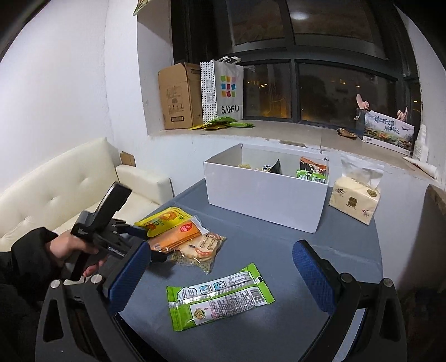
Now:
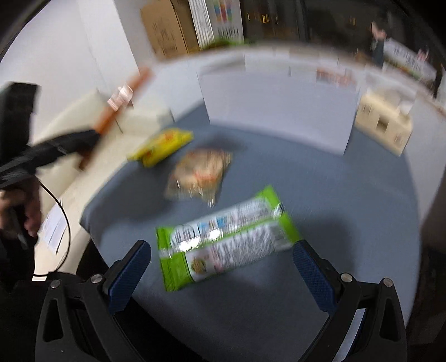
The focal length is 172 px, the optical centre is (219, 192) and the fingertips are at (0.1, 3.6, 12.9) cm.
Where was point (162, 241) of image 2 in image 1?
[171, 297]
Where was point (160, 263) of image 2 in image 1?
[168, 311]
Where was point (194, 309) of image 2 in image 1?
[195, 345]
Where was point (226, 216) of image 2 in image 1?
[220, 283]
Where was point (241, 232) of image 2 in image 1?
[230, 293]
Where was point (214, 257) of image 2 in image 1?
[211, 309]
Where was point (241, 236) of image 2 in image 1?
[230, 295]
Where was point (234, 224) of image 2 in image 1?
[226, 288]
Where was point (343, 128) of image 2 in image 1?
[313, 214]
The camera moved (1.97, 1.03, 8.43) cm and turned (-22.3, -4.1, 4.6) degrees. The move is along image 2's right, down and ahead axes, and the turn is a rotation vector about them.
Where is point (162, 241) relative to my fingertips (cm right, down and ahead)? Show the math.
Match in image 1: (171, 297)
Lens distortion: too large to triangulate
Depth ≈ 18.5 cm
Right of the camera ≈ -6.5 cm
Down from the camera ≈ 5.7 cm
Offset = (right, down, depth) - fingertips = (-6.5, 5.7, 18.5) - (0.1, 3.6, 12.9) = (-6.6, 2.1, 5.6) cm
Between the fingers? no
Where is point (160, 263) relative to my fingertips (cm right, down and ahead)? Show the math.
Match in image 1: (168, 311)
Lens distortion: too large to triangulate
Depth ≈ 17.8 cm
Right of the camera ≈ -6.9 cm
Down from the camera ≈ 8.2 cm
Offset = (right, down, depth) - fingertips = (-6.9, 8.2, 17.8) - (0.1, 3.6, 12.9) = (-7.0, 4.6, 4.9) cm
Between the fingers? no
